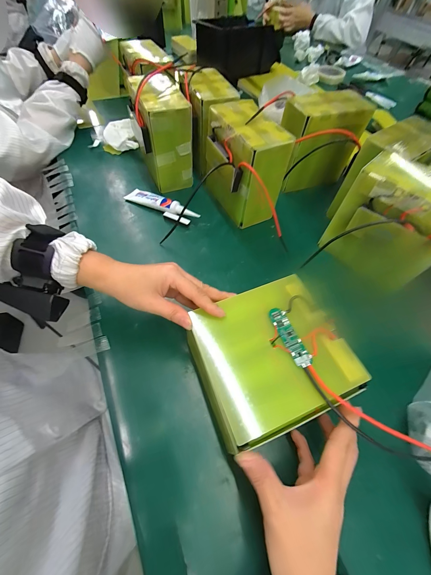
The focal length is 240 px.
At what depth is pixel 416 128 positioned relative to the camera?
0.357 meters

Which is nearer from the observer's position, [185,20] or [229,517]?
[229,517]

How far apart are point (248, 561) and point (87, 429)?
234mm

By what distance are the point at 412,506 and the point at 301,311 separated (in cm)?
22.0

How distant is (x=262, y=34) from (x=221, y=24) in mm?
154

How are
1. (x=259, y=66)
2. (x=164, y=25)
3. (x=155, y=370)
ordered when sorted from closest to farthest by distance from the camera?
1. (x=155, y=370)
2. (x=259, y=66)
3. (x=164, y=25)

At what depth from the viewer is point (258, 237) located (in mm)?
443

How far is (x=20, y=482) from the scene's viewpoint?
183 mm

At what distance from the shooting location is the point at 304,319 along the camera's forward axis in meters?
0.263

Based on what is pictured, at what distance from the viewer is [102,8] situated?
79.6cm

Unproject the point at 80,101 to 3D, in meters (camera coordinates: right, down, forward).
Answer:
(-0.303, -0.417, 0.538)

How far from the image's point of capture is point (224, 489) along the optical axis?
24.1 cm

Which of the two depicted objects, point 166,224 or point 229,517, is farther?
point 166,224

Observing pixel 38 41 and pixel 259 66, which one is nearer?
pixel 38 41

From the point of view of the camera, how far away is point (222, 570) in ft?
0.706

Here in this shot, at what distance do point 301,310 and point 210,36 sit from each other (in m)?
0.853

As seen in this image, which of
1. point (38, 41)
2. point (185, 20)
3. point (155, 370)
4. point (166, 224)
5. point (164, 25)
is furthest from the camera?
point (185, 20)

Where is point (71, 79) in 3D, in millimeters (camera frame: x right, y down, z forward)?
(-306, -442, 509)

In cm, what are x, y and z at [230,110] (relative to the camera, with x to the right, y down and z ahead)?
(2.3, -27.7, 37.5)

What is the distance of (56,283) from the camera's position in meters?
0.269

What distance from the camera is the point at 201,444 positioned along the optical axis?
10.24 inches

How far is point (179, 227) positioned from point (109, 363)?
0.831ft

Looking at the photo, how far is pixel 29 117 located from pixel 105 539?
71.3cm
